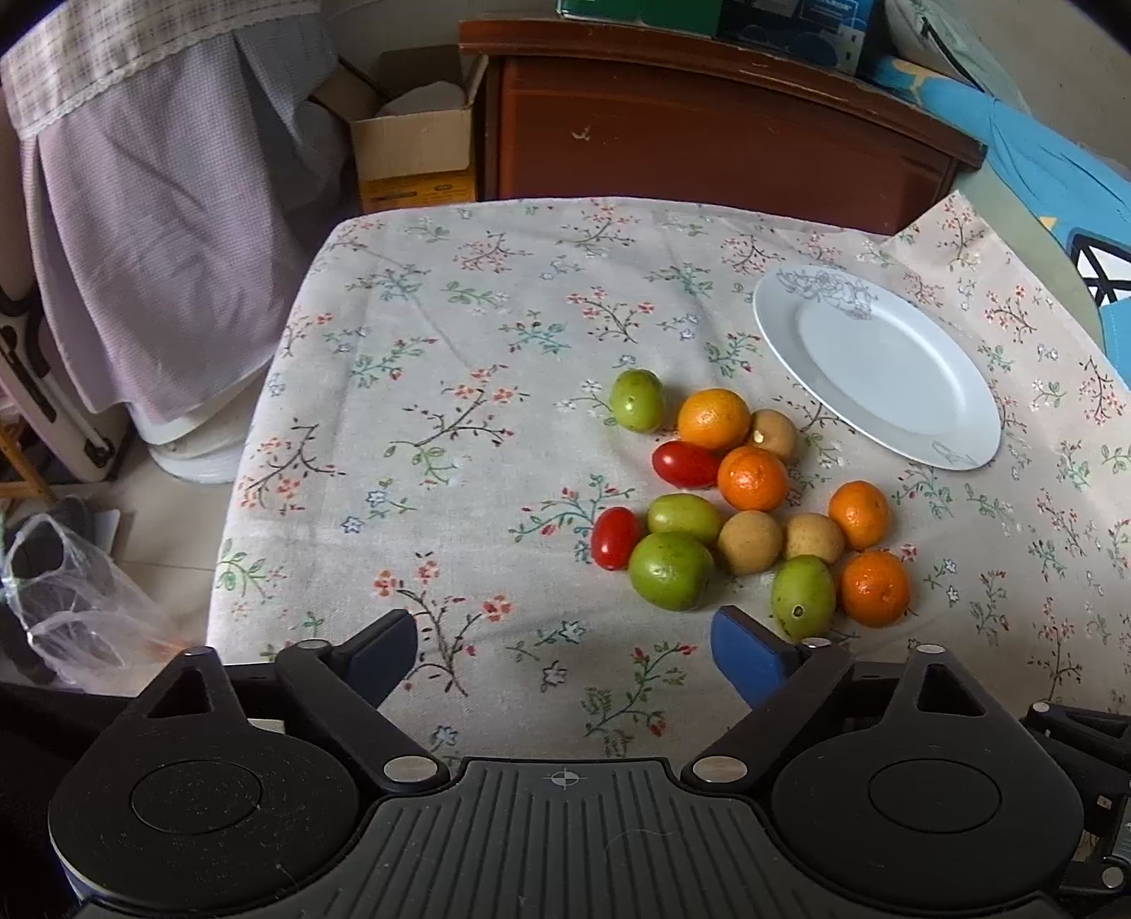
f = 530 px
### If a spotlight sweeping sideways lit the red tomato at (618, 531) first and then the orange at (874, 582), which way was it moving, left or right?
right

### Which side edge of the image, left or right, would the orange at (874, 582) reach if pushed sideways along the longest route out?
left

